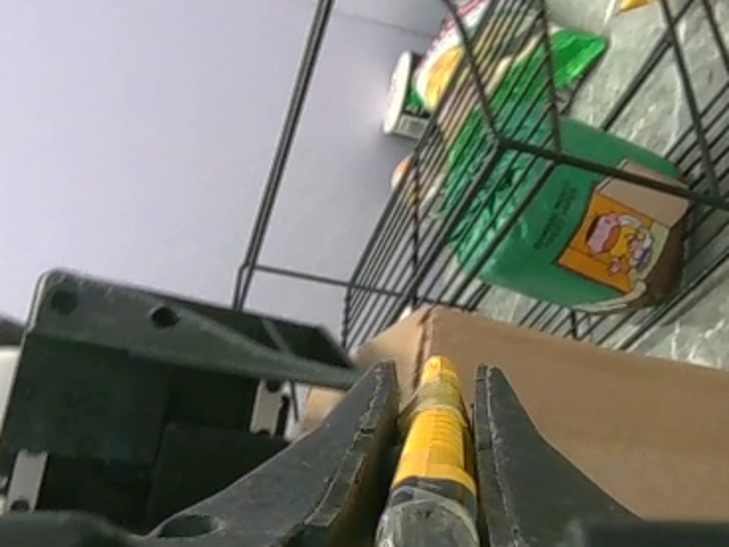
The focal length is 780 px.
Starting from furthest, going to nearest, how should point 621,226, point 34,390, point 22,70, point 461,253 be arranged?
point 22,70
point 461,253
point 621,226
point 34,390

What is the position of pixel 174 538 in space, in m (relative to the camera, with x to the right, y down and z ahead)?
(-0.017, 0.024, 0.071)

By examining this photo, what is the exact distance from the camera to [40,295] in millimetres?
270

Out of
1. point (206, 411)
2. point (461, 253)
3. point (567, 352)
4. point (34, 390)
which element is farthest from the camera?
point (461, 253)

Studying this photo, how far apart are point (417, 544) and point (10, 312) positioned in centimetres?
89.6

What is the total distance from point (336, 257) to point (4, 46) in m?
0.434

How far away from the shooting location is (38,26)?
0.925m

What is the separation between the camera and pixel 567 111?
685mm

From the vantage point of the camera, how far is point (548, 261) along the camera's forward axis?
17.21 inches

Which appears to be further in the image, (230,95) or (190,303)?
(230,95)

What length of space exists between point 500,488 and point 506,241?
0.358 metres

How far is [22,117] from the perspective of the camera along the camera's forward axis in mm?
911

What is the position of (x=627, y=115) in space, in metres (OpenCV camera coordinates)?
(0.200, -0.121, 0.574)

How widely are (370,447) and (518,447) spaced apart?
1.9cm

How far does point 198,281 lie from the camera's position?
932mm

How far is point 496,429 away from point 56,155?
89.8 centimetres

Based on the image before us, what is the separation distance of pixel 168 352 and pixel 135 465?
50 millimetres

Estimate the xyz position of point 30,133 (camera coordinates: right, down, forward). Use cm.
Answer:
(-36.6, -15.5, 91.1)

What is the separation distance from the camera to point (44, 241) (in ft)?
2.957

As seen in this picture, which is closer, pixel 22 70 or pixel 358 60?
pixel 22 70

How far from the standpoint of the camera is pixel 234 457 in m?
0.295

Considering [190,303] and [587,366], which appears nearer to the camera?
[587,366]

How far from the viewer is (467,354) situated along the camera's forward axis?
0.735 feet
